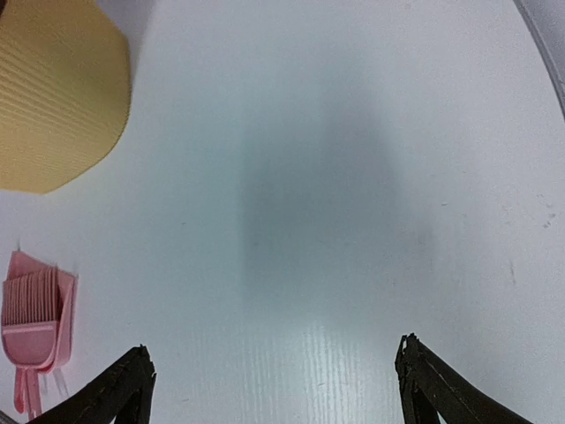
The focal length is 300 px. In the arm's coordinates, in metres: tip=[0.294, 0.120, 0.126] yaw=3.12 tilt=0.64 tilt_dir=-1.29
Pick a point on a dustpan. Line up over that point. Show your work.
Dustpan: at (66, 305)
Going straight down, the gripper lands at: (313, 306)
Gap right in the image ~ -0.266 m
Gap up in the image ~ -0.020 m
Image right, in the arm's axes = (cos(yaw), sin(yaw)) = (cos(3.12), sin(3.12)) = (-1.000, 0.022)
Image up, in the arm's axes = (-sin(yaw), cos(yaw)) = (-0.022, -1.000)
Move = gap right * image right + gap up * image up = -0.266 * (-1.000, 0.022) + (-0.020) * (-0.022, -1.000) = (0.266, 0.014) m
New position = tip + move = (0.294, 0.120) + (0.266, 0.014) = (0.560, 0.134) m
Distance to move = sqrt(0.266**2 + 0.014**2) = 0.266 m
Lined up before moving (within 0.02 m)? 0.266 >= 0.02, so no
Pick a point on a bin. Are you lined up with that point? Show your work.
Bin: at (52, 89)
Going straight down, the gripper lands at: (313, 306)
Gap right in the image ~ -0.184 m
Gap up in the image ~ 0.164 m
Image right, in the arm's axes = (cos(yaw), sin(yaw)) = (cos(3.12), sin(3.12)) = (-1.000, 0.022)
Image up, in the arm's axes = (-sin(yaw), cos(yaw)) = (-0.022, -1.000)
Move = gap right * image right + gap up * image up = -0.184 * (-1.000, 0.022) + 0.164 * (-0.022, -1.000) = (0.180, -0.168) m
New position = tip + move = (0.294, 0.120) + (0.180, -0.168) = (0.474, -0.048) m
Distance to move = sqrt(0.180**2 + (-0.168)**2) = 0.246 m
Lined up (within 0.02 m)? 0.246 >= 0.02, so no
